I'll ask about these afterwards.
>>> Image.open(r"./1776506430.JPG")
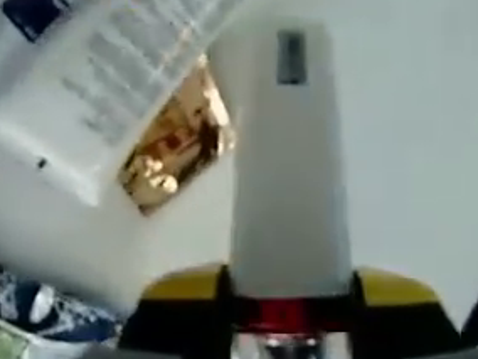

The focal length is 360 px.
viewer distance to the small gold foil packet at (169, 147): 7 inches.
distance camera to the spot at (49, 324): 6 inches.
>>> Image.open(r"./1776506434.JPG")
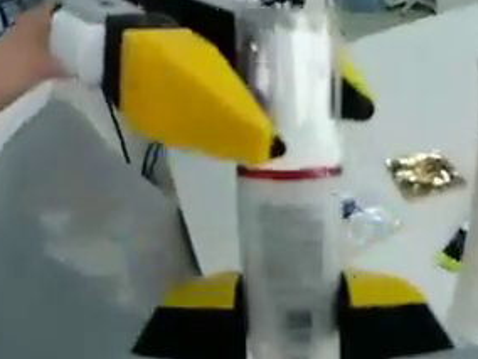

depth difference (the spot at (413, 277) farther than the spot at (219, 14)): 4 inches.
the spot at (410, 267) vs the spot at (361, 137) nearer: The spot at (410, 267).
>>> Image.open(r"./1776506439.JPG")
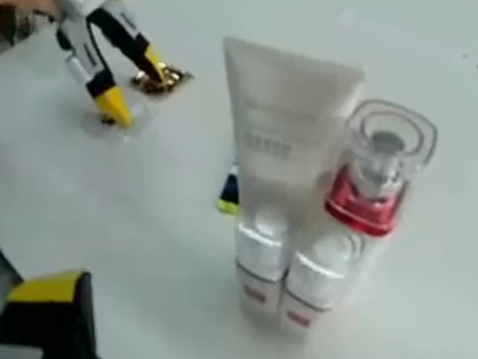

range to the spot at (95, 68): 13 inches.
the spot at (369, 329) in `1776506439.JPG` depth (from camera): 9 inches.
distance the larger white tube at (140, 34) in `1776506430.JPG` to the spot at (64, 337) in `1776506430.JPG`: 6 inches.
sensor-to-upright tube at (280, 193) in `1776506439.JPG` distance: 7 inches.
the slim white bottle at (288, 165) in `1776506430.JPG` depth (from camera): 5 inches.
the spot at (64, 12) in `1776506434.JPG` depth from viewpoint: 4 inches.
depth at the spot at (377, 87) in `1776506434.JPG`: 19 inches.
